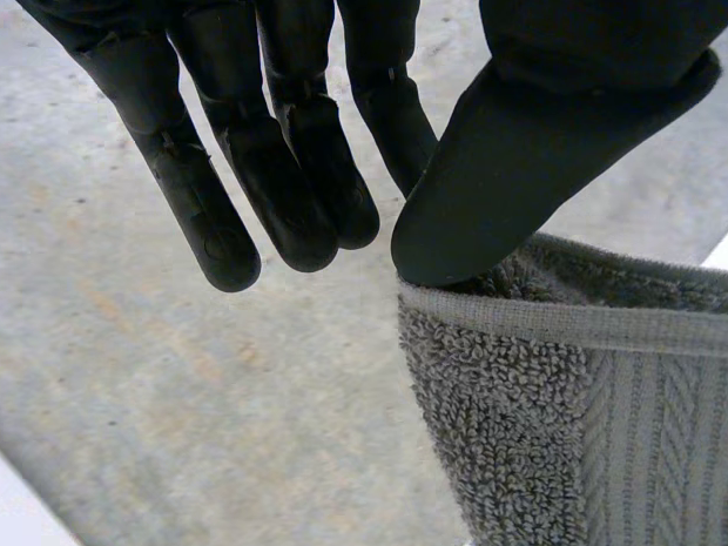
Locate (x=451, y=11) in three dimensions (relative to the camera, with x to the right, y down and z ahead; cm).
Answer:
(15.0, -45.0, 79.1)

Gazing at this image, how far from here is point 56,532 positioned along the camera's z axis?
0.579 m

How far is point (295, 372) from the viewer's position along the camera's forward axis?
66.4 centimetres

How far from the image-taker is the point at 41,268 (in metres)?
0.647

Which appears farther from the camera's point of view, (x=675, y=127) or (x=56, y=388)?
(x=675, y=127)

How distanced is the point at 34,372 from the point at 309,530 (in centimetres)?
43.6

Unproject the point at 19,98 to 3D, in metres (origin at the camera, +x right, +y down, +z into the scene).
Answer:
(-0.518, -0.263, 0.686)

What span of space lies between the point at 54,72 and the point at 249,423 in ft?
1.996

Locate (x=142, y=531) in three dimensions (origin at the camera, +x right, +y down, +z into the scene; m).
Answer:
(-0.297, 0.347, 0.609)

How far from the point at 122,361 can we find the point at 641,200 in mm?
852

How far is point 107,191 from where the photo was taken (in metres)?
0.676

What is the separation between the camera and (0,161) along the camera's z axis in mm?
666

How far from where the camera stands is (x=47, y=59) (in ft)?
2.298

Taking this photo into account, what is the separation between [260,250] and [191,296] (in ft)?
0.387

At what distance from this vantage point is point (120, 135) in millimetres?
692

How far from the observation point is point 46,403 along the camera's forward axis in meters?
0.620

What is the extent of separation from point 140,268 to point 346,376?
338 millimetres

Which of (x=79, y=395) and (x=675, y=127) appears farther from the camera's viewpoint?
(x=675, y=127)

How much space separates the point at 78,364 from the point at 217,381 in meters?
0.192

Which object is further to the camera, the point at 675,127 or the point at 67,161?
the point at 675,127

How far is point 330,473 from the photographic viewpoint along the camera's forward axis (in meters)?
0.647
